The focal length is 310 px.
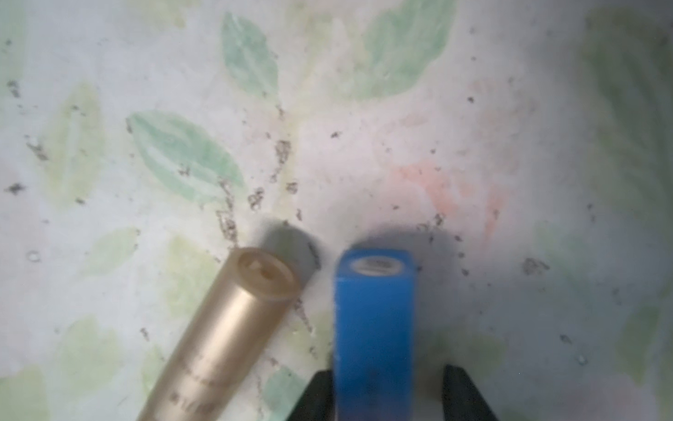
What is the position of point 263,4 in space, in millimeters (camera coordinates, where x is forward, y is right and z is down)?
(84, -18, -51)

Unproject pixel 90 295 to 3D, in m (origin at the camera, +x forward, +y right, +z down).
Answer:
(0.113, -0.078, 0.026)

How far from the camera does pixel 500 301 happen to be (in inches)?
3.32

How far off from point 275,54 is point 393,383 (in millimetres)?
84

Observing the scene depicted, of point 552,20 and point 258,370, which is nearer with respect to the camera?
point 552,20

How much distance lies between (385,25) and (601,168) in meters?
0.067

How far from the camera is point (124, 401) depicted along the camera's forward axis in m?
0.120

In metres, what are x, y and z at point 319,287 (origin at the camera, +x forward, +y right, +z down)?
(0.095, -0.004, 0.021)

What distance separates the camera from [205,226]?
100 millimetres

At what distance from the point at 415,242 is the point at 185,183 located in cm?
7.0

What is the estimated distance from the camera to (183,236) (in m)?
0.102

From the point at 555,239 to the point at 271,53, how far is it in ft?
0.299

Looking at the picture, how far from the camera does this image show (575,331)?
0.267ft

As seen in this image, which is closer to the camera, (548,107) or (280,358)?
(548,107)

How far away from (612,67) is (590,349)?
0.240ft

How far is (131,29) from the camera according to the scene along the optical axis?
9.3 cm

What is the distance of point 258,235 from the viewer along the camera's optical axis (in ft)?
0.318

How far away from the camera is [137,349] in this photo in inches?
4.49

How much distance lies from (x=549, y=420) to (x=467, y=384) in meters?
0.034

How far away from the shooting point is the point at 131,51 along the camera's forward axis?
9.5cm

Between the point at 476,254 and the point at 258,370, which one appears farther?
the point at 258,370
